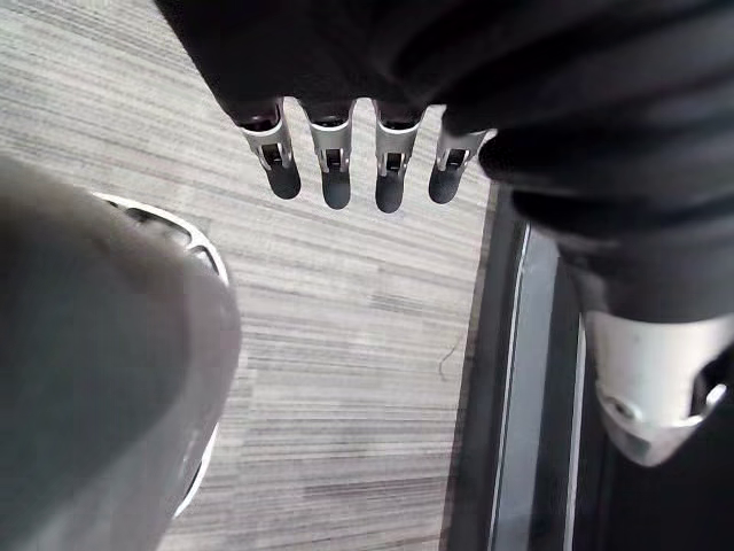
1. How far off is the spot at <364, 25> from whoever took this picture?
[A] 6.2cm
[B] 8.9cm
[A]
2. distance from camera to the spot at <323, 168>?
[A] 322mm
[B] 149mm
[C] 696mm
[B]
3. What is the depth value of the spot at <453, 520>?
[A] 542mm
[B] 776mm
[B]
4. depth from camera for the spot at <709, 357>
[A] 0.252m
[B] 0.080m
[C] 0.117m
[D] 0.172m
[B]
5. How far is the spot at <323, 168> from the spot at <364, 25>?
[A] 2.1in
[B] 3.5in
[B]
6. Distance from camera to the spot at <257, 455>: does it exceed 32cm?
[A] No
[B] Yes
[B]
